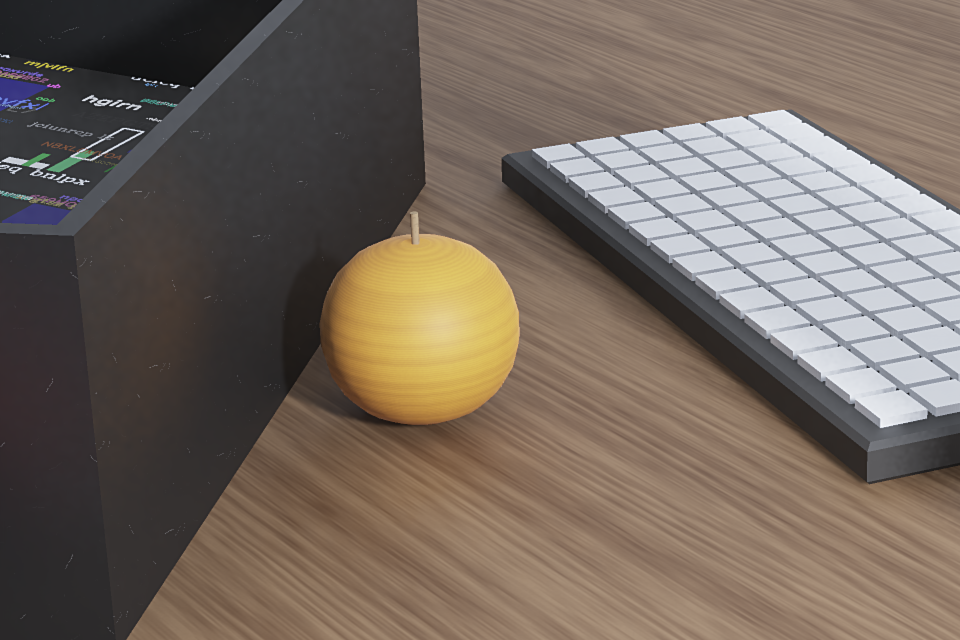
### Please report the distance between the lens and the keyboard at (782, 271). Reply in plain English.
Approximately 0.882 m.

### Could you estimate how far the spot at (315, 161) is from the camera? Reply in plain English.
Looks like 0.865 m.

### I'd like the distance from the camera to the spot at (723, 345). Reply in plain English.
Its depth is about 0.845 m.

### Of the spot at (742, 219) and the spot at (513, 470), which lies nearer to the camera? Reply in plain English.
The spot at (513, 470) is closer to the camera.

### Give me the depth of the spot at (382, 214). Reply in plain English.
It's roughly 0.962 m from the lens.

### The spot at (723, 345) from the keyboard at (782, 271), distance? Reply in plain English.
About 0.051 m, straight-line.

